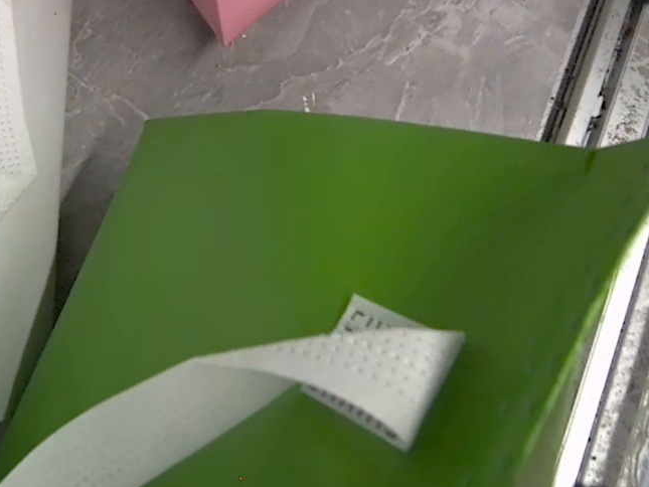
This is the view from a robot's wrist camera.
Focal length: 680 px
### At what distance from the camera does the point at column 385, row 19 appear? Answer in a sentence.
From the lens, the point at column 385, row 19 is about 39.4 cm away.

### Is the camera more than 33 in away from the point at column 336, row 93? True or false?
false

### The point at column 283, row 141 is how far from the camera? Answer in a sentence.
Seen from the camera, the point at column 283, row 141 lies at a depth of 21.5 cm.

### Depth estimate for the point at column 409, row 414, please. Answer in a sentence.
In this image, the depth of the point at column 409, row 414 is roughly 13.5 cm.

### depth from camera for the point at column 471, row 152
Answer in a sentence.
The point at column 471, row 152 is at a depth of 16.6 cm.

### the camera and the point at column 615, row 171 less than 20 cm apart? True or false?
true

